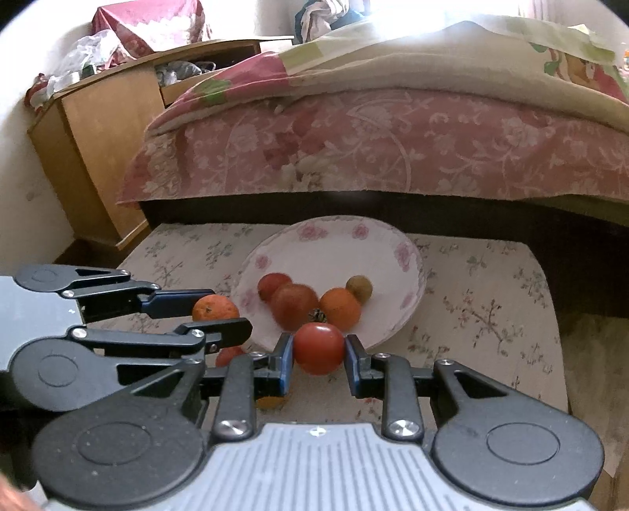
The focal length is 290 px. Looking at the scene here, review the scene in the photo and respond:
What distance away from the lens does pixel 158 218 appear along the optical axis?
0.474 metres

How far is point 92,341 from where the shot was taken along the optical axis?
97 mm

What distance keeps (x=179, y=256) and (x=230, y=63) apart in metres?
1.150

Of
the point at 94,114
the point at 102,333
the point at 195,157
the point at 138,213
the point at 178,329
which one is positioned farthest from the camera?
the point at 138,213

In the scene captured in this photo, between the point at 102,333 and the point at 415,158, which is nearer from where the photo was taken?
the point at 102,333

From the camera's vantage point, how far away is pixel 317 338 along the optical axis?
0.442 feet

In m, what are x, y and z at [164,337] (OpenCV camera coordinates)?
(-0.072, 0.030, 0.123)

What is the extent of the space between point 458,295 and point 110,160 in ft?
2.974

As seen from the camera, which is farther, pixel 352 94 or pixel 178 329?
pixel 352 94

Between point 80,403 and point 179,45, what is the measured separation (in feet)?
5.295

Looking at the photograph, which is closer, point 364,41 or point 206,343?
point 206,343

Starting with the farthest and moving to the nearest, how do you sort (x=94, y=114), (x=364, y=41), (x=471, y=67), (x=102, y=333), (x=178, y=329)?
(x=94, y=114)
(x=364, y=41)
(x=471, y=67)
(x=178, y=329)
(x=102, y=333)

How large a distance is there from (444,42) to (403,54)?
0.060m

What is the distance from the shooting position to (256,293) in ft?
0.950

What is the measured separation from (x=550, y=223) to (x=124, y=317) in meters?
0.532

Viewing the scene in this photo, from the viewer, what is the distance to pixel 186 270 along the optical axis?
1.194 ft

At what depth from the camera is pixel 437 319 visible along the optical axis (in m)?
0.245

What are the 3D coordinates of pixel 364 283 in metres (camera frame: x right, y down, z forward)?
(0.042, 0.010, 0.255)

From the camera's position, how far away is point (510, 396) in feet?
0.191

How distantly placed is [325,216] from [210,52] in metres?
1.072

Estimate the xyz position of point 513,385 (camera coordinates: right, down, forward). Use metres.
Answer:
(0.155, 0.088, 0.181)

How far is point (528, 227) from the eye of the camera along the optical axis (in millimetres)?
268

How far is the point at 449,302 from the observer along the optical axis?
255 mm
